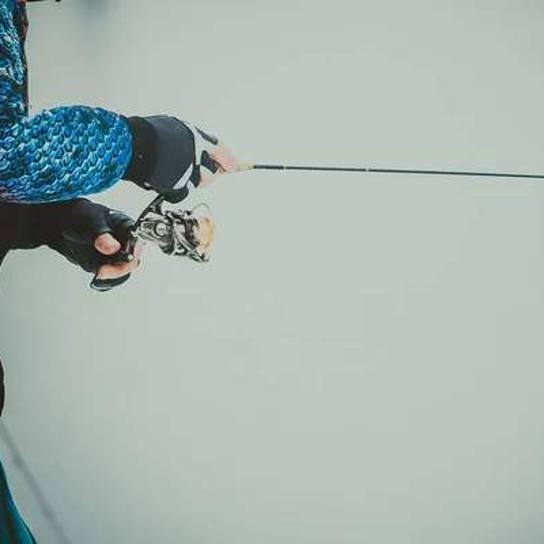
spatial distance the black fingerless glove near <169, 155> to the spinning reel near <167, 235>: 0.134m
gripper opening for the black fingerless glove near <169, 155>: 0.112m
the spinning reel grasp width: 0.076m
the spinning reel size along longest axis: 0.172m
